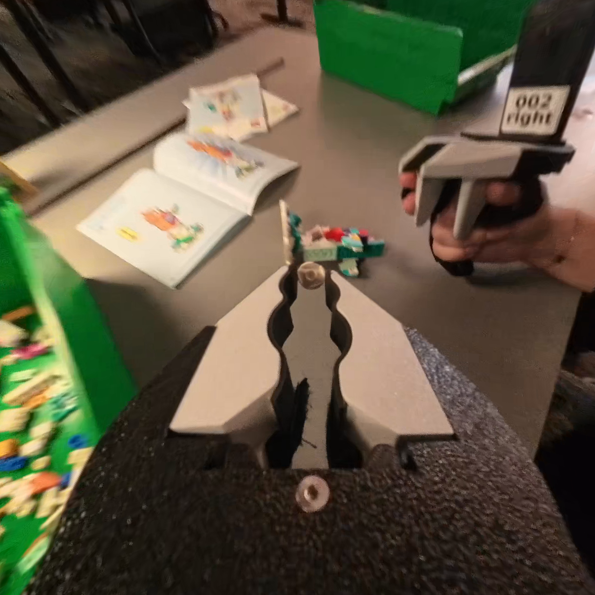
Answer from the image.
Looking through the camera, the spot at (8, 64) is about 174 cm away.
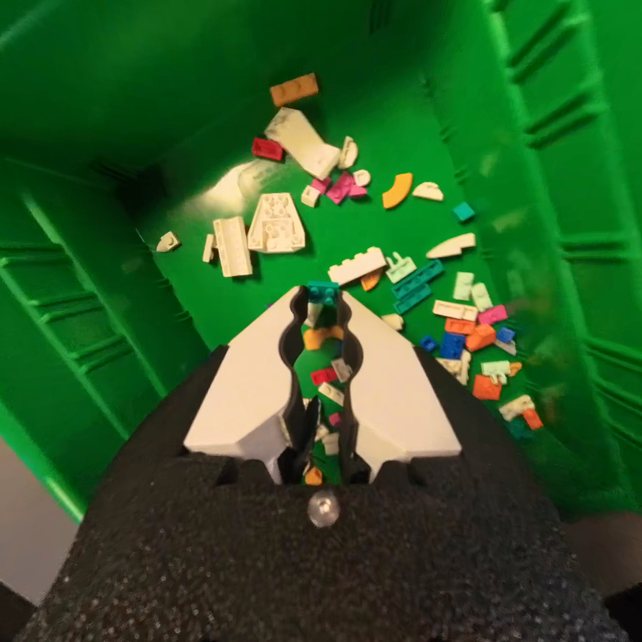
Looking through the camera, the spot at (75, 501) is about 9 cm away.
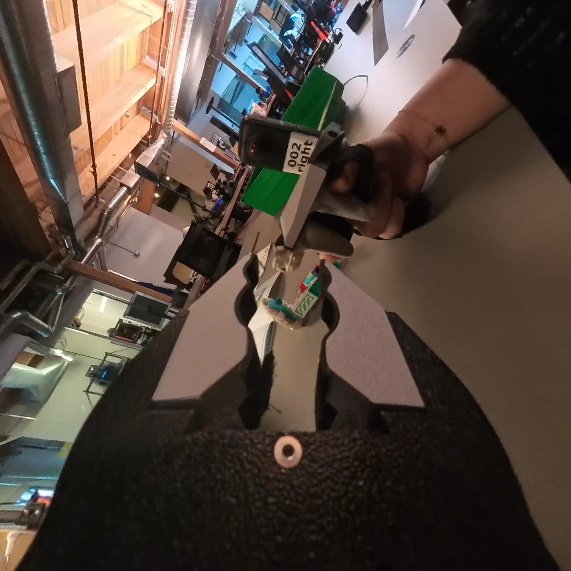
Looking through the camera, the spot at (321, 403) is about 23 cm away.
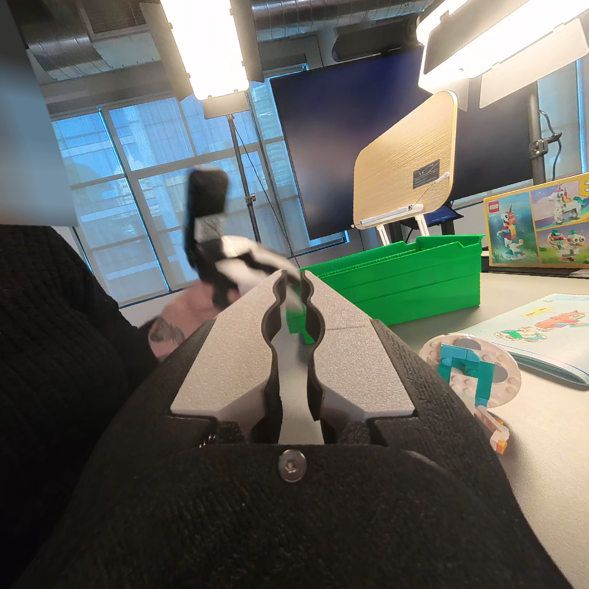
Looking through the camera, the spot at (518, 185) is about 323 cm away.
